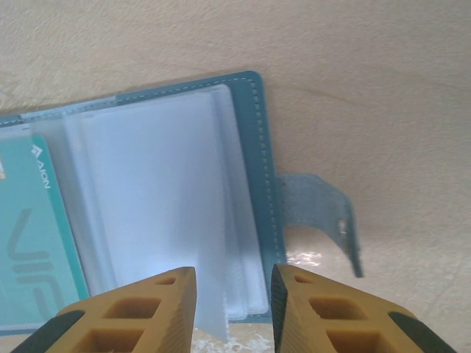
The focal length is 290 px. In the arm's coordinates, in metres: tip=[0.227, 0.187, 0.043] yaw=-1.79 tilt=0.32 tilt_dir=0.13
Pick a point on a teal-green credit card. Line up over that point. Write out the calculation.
Teal-green credit card: pixel (41, 275)
Spot straight below the gripper: (244, 244)
Error right in the picture ≈ -0.094 m
Error up in the picture ≈ -0.019 m
Picture right, in the arm's axes = (cos(yaw), sin(yaw)) = (cos(-1.79), sin(-1.79)) = (-0.217, -0.976)
Picture up, in the arm's axes = (-sin(yaw), cos(yaw)) = (0.976, -0.217)
Move = error right × picture right + error up × picture up = -0.094 × (-0.217, -0.976) + (-0.019) × (0.976, -0.217) = (0.002, 0.096) m
Target = tip + move = (0.227, 0.187) + (0.002, 0.096) = (0.229, 0.283) m
Length of the move = √(0.002² + 0.096²) = 0.096 m
Lined up to begin with (within 0.02 m)? 0.096 ≥ 0.02, so no
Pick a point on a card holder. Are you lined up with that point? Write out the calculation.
Card holder: pixel (97, 143)
Spot straight below the gripper: (244, 244)
Error right in the picture ≈ -0.061 m
Error up in the picture ≈ 0.042 m
Picture right, in the arm's axes = (cos(yaw), sin(yaw)) = (cos(-1.79), sin(-1.79)) = (-0.217, -0.976)
Picture up, in the arm's axes = (-sin(yaw), cos(yaw)) = (0.976, -0.217)
Move = error right × picture right + error up × picture up = -0.061 × (-0.217, -0.976) + 0.042 × (0.976, -0.217) = (0.054, 0.050) m
Target = tip + move = (0.227, 0.187) + (0.054, 0.050) = (0.281, 0.237) m
Length of the move = √(0.054² + 0.050²) = 0.074 m
Lined up (within 0.02 m)? 0.074 ≥ 0.02, so no
